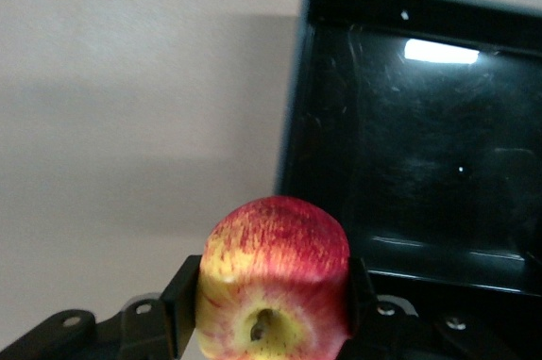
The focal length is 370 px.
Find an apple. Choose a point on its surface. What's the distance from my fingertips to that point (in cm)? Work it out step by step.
Where the fingertips would meet: at (274, 286), depth ≈ 16.4 cm
Apple: at (272, 287), depth ≈ 12.8 cm
Ahead = object depth - fingertip depth = 12.8 - 16.4 = -3.6 cm
Right of the fingertips ≈ 0.1 cm
Down from the fingertips ≈ -1.3 cm
Straight-line distance = sqrt(ahead^2 + right^2 + down^2) = sqrt((-3.6)^2 + 0.1^2 + (-1.3)^2) = 3.8 cm
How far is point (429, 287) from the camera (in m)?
0.338
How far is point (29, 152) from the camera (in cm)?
32.4
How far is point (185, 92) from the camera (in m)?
0.311
